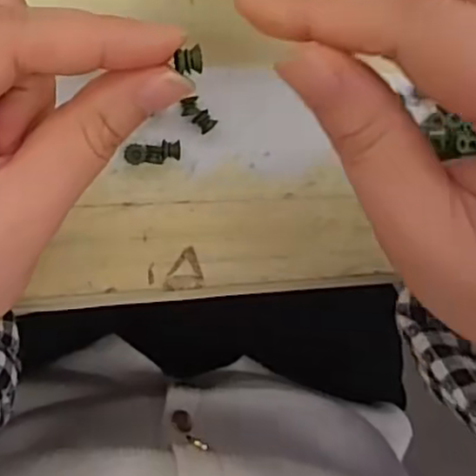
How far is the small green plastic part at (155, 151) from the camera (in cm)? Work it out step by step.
Opposite edges: (122, 156), (181, 150)
Actual span ≈ 2.2 cm
Span in pixels = sqrt((181 - 122)^2 + (156 - 150)^2) = 59 px
Focal length ≈ 670 px
Distance from the camera = focal length * actual span / span in pixels = 670 * 2.2 / 59 = 25.0 cm
